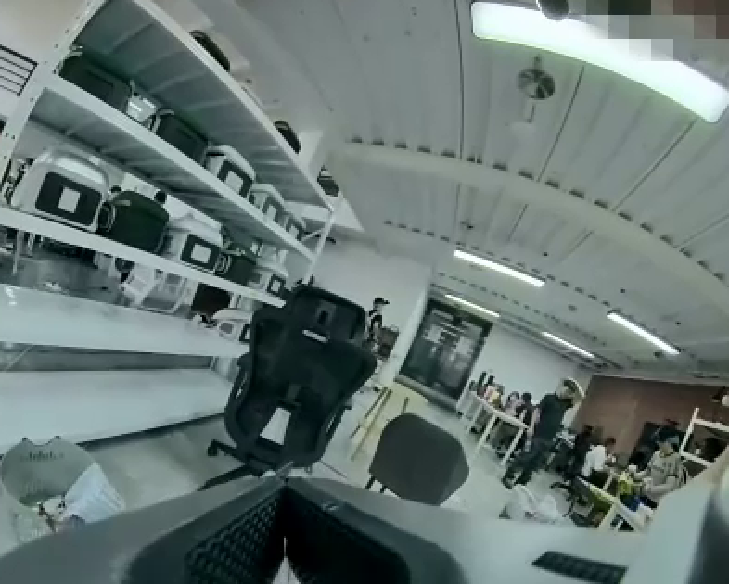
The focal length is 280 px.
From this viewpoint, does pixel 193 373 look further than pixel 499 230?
No

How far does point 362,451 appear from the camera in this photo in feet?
8.142

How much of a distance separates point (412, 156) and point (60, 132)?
2.874 metres

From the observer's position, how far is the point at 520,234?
3563 mm

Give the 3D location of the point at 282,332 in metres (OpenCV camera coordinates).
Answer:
(-0.310, 0.154, 1.042)

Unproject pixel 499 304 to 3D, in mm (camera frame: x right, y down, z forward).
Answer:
(2483, 180, 5195)

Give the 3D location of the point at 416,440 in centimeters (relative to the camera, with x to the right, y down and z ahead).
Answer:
(26.6, 66.3, 119.9)

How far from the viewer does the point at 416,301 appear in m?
4.946

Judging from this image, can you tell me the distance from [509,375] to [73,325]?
5.840 metres

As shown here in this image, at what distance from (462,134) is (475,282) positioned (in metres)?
3.257

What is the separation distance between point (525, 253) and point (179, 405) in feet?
14.595

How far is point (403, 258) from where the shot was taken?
5113mm

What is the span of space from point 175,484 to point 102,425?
48.4 centimetres

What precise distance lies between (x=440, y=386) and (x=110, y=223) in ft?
16.960

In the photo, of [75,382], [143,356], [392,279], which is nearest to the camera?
[75,382]

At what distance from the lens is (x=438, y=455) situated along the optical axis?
44.50 inches

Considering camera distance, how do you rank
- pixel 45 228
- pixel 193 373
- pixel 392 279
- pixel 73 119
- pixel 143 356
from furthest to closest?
pixel 392 279
pixel 193 373
pixel 143 356
pixel 73 119
pixel 45 228

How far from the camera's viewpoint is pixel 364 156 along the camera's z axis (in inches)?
120.23

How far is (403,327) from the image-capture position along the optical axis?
4.906 metres

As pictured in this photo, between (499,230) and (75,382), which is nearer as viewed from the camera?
(75,382)

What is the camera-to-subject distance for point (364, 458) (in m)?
2.341

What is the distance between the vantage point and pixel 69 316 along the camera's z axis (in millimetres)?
798

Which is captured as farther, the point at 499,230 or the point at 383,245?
the point at 383,245
